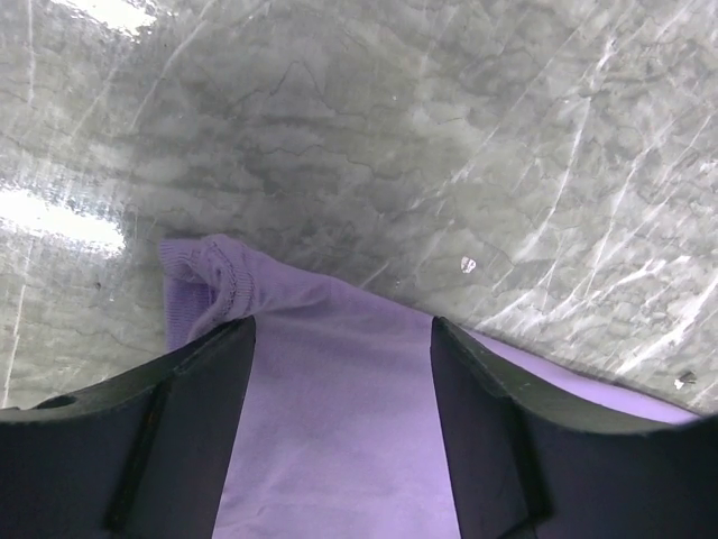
Input: fingers to the lavender cloth seen at (338,455) how far
A rough figure will do.
Output: From the end effector fingertips to the lavender cloth seen at (338,455) it is 3 in.
